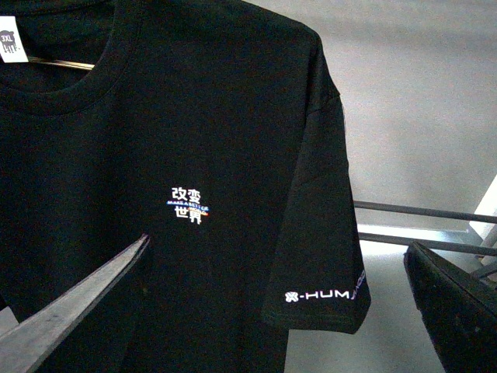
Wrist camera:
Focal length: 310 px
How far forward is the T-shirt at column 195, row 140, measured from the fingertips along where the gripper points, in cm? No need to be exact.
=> 20 cm
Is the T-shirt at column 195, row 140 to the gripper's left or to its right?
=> Left
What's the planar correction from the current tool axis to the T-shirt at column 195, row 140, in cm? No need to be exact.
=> 6 cm left, 4 cm down
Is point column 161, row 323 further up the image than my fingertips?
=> No
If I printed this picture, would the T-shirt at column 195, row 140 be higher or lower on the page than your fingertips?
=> Higher
